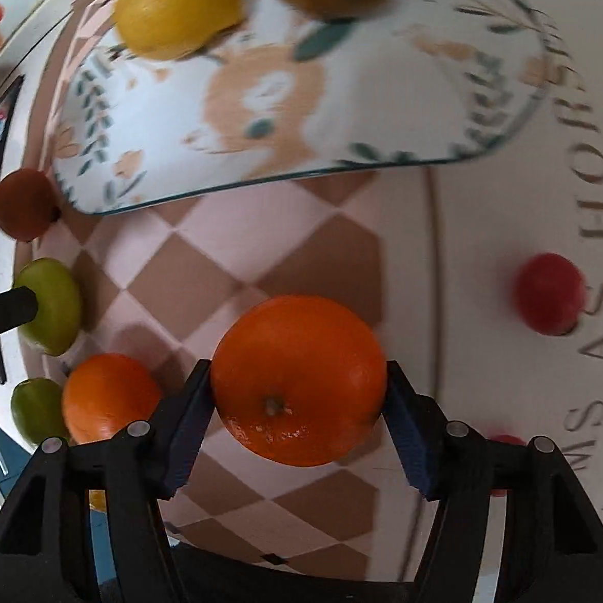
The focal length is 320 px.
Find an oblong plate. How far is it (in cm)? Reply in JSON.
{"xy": [436, 78], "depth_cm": 10.7}
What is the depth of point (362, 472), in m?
0.134
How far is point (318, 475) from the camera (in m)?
0.141
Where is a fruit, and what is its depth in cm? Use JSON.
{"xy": [299, 367], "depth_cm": 8.5}
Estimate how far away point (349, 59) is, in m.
0.118
